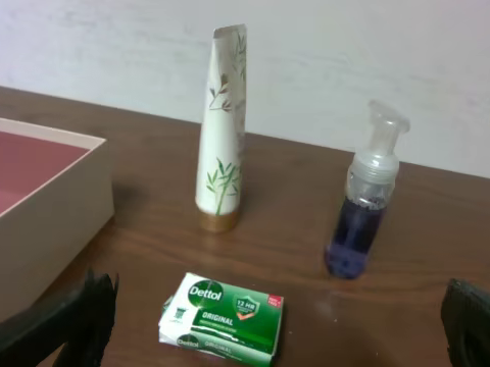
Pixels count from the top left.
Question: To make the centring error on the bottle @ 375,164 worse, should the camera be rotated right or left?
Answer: left

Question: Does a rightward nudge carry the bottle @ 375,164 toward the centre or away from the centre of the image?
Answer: away from the centre

